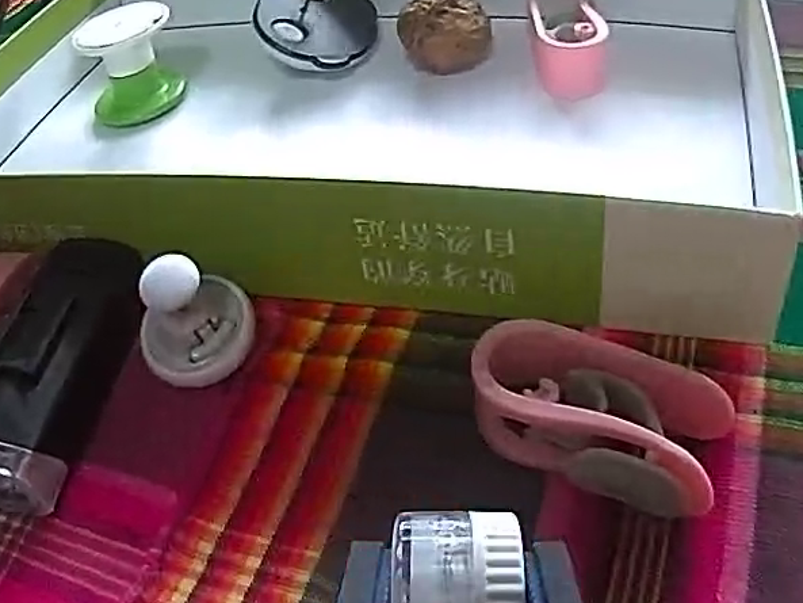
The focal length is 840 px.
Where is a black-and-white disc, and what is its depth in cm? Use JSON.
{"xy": [316, 25], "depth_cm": 25.3}
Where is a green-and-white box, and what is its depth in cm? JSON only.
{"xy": [563, 252], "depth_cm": 16.1}
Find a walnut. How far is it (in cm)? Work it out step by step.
Pixel: (444, 31)
Edge pixels: (397, 33), (492, 33)
Size in the image = 492 - 397 = 95 px
Actual size ≈ 2.9 cm
Distance from the camera = focal length × actual size / size in the image = 840 × 2.9 / 95 = 25.6 cm
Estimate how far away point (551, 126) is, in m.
0.23
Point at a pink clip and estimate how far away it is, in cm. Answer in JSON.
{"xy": [566, 49], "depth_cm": 22.4}
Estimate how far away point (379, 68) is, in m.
0.26
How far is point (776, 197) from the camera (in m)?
0.16
